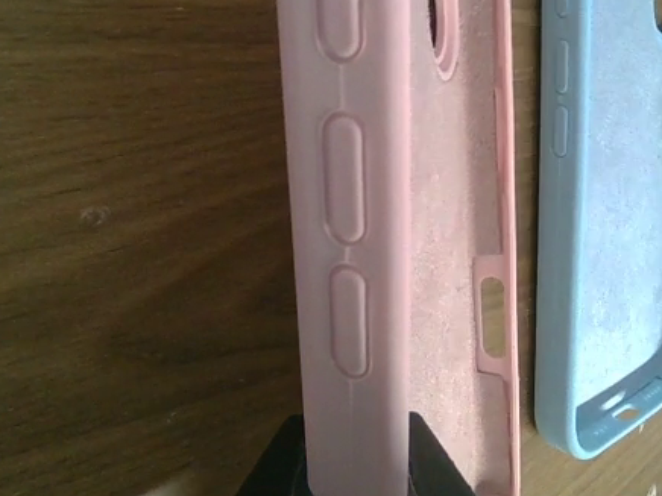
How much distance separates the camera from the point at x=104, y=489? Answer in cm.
8.8 centimeters.
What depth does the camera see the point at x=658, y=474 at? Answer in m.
0.223 meters.
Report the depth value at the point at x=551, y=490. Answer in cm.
17.2 centimeters.
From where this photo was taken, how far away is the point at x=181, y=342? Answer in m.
0.092 meters.
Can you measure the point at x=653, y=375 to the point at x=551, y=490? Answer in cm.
5.0 centimeters.
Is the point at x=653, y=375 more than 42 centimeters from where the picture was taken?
No.
